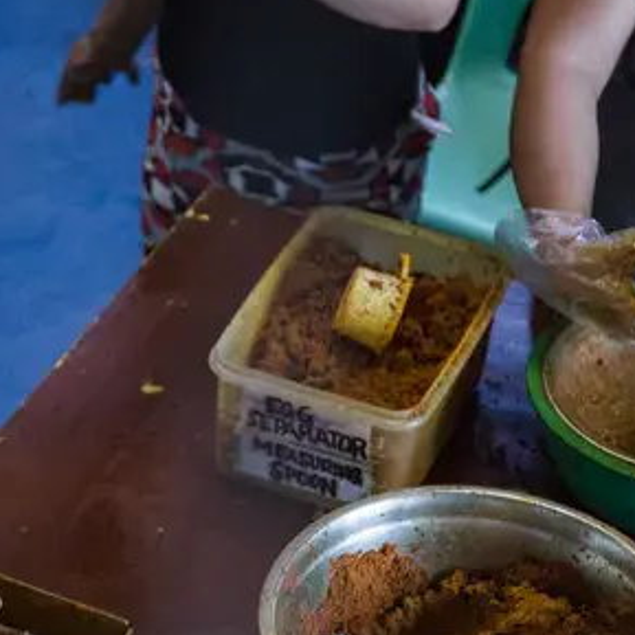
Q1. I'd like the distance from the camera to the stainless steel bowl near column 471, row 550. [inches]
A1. 81.8

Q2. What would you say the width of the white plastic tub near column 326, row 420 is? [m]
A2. 0.217

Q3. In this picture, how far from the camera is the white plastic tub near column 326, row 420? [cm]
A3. 216.0

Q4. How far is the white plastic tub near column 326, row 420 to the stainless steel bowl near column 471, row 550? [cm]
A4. 17.6

